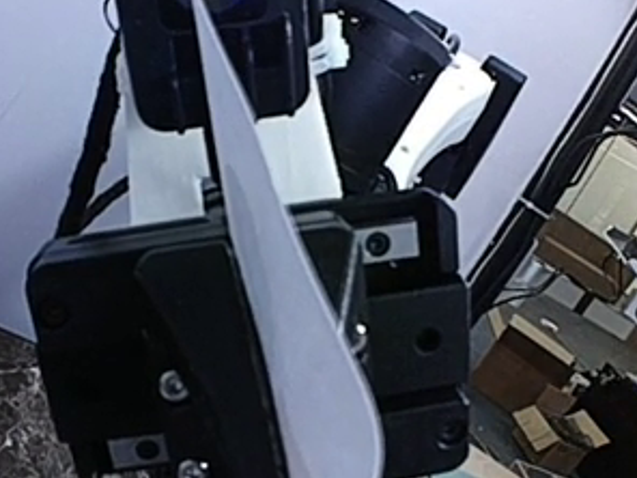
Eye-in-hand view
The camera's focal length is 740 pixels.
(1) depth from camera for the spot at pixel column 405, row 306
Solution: Approximately 18.0 cm
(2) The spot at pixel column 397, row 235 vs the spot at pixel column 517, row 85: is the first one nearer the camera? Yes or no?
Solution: Yes
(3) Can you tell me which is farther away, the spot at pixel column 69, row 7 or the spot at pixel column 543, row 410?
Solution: The spot at pixel column 543, row 410
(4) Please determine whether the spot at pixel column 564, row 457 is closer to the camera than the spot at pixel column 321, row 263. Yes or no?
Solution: No
